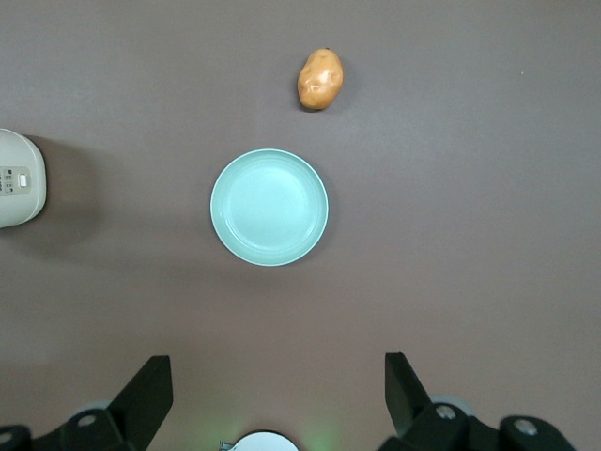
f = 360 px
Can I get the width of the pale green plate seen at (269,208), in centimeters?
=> 19.7 centimeters
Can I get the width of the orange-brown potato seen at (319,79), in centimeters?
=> 6.8 centimeters
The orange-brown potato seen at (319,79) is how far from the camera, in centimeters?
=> 54.5 centimeters
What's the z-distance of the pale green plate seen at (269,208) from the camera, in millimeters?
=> 622 millimeters
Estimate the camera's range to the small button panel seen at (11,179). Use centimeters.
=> 54.1 centimeters
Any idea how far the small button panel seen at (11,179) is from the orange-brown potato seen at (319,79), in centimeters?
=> 49.0 centimeters
